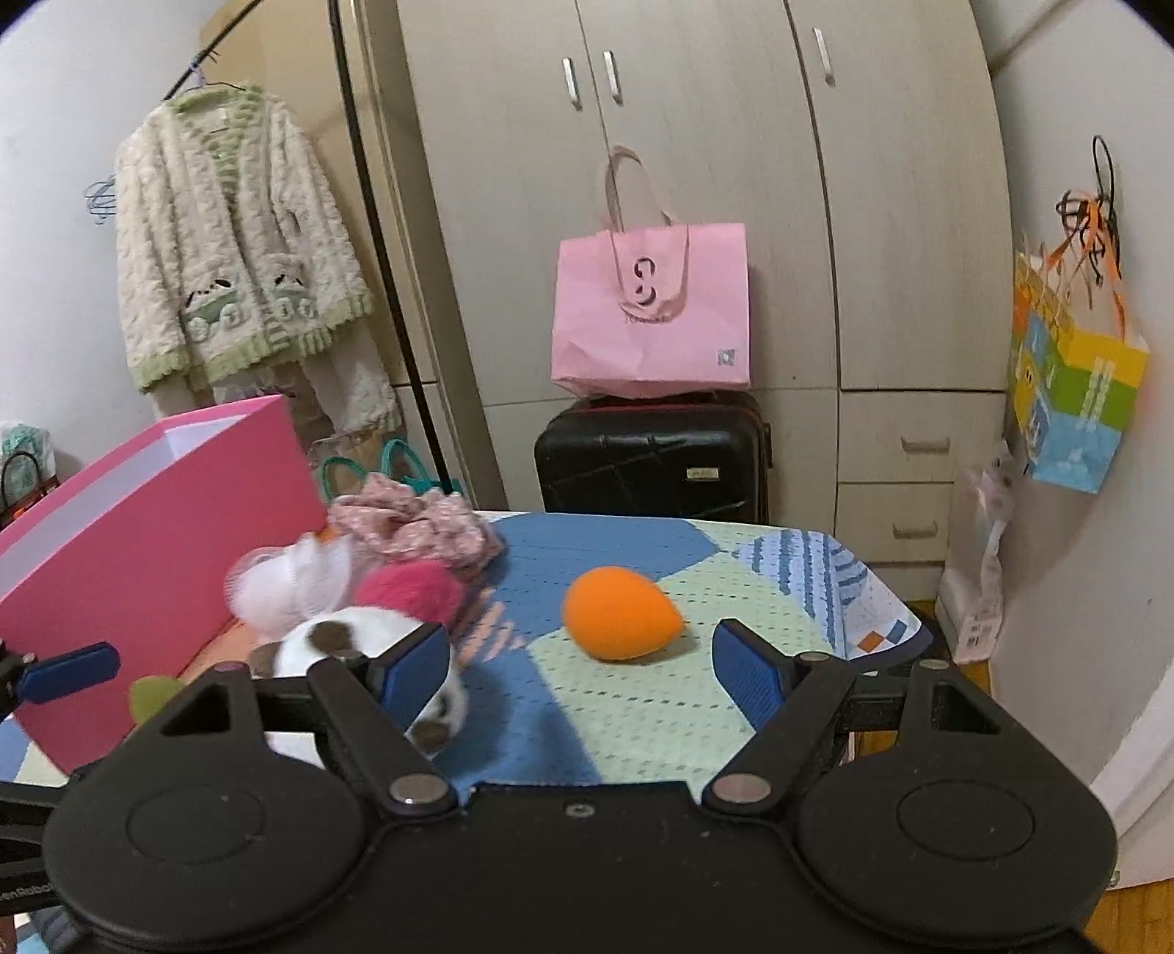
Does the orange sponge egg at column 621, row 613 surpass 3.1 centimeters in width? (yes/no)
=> Yes.
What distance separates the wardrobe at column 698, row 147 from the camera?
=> Approximately 74.2 centimeters.
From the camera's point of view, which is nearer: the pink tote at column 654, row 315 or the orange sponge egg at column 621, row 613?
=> The orange sponge egg.
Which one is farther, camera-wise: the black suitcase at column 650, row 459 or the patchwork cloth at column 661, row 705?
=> The black suitcase.
